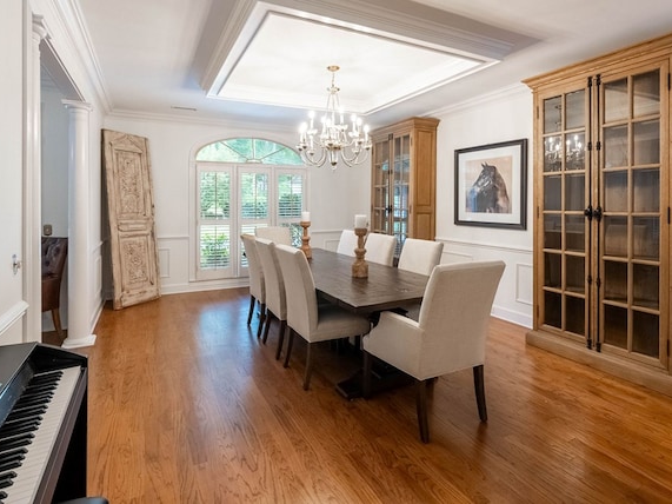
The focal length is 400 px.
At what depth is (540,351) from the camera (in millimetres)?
3638

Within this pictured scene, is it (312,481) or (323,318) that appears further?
(323,318)

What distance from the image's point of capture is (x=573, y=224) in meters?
3.50

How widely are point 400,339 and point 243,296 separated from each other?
379 centimetres

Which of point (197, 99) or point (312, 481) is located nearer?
point (312, 481)

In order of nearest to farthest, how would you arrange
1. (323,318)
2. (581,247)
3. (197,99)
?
1. (323,318)
2. (581,247)
3. (197,99)

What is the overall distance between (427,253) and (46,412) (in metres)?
2.94

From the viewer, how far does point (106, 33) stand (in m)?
2.89

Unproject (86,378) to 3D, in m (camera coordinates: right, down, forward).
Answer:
(-0.87, 0.44, 1.38)

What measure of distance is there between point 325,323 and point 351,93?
9.97 feet

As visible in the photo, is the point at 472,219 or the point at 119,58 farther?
the point at 472,219

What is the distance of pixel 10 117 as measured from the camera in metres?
1.64

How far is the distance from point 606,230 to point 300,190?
4.41 m

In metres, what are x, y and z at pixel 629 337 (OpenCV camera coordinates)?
(2.20, 0.64, 3.12)

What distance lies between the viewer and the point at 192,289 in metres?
5.92

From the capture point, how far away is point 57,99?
12.9 feet

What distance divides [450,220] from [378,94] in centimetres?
179

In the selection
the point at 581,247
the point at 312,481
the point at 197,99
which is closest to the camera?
the point at 312,481

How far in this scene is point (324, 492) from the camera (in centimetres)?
179

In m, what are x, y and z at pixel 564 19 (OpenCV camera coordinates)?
(1.51, -1.54, 2.74)

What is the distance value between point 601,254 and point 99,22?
13.5 feet

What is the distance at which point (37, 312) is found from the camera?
6.86 feet

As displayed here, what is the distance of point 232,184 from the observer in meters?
6.09
